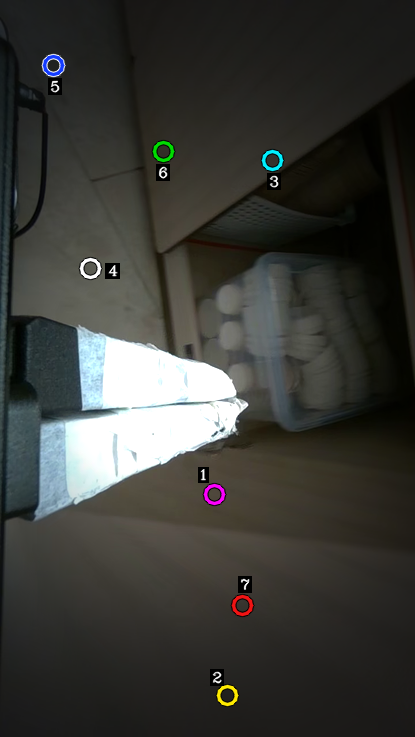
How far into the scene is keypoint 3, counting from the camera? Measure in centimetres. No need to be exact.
Around 50 cm.

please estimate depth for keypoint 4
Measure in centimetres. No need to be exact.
Around 75 cm.

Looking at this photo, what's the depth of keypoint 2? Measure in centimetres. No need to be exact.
Around 20 cm.

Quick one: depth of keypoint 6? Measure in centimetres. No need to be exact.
Around 72 cm.

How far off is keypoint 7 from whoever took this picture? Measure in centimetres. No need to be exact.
Around 26 cm.

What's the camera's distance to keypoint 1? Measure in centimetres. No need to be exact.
Around 47 cm.

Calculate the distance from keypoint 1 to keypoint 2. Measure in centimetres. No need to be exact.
Around 28 cm.

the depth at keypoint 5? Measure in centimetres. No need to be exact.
Around 74 cm.

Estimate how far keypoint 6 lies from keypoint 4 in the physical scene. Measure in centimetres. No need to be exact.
Around 27 cm.

